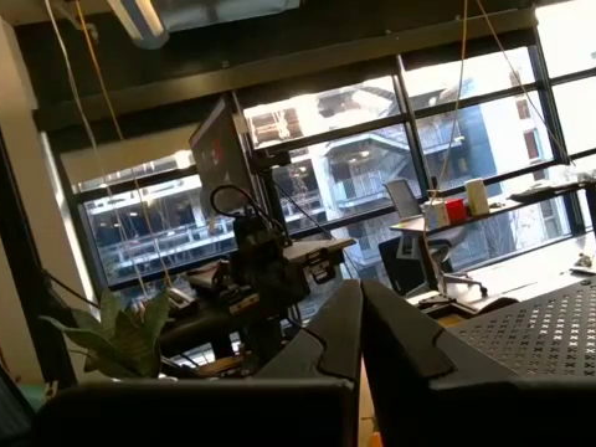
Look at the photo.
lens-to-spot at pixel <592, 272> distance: 3.02 metres
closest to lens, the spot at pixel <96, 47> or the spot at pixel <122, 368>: the spot at pixel <122, 368>
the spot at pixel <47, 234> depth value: 3.28 metres
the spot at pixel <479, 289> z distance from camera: 3.42 metres
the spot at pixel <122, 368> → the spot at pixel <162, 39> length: 3.05 metres
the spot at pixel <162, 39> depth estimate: 3.09 metres
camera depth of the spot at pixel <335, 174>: 3.68 metres
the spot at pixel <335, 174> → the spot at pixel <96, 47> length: 2.21 metres
